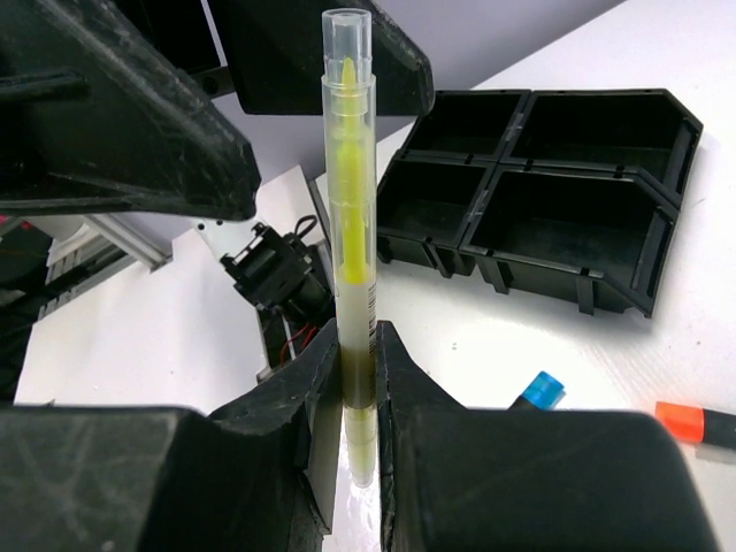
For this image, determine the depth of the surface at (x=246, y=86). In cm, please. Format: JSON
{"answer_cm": 13.9}
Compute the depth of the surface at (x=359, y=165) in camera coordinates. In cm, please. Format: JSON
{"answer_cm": 8.6}
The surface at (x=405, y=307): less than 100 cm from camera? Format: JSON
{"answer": true}
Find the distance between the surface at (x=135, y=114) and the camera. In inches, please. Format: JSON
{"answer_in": 2.8}
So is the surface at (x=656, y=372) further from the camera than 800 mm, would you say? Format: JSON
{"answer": false}
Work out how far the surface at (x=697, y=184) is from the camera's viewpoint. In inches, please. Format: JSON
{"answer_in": 18.8}
